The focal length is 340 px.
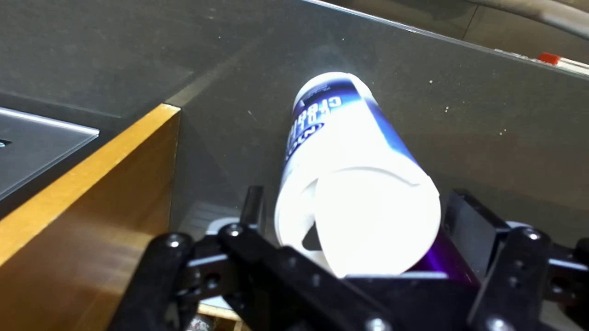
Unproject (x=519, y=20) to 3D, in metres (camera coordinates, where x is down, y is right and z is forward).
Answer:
(-0.161, 0.249, 0.375)

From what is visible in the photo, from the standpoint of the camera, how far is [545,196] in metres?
0.344

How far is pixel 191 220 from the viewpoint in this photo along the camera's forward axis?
0.388 meters

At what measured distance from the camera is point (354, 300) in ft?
0.250

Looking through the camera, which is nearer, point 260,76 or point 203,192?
point 260,76

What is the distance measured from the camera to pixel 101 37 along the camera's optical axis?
12.13 inches

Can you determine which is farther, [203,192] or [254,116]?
[203,192]

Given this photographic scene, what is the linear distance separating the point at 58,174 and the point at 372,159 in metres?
0.266

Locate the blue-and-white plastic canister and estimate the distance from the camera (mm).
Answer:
(350, 147), 150 mm

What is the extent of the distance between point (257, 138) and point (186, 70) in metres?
0.091

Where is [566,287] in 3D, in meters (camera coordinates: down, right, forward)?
(0.041, 0.091, 0.113)

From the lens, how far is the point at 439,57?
0.293 m

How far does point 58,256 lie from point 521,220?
40.7 centimetres

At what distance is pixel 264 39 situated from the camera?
0.297 meters

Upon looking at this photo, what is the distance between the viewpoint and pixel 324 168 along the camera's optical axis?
148 mm

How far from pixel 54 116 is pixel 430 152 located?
1.255ft

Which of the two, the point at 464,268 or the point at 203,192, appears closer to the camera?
the point at 464,268

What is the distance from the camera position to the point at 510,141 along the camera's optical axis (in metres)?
0.321
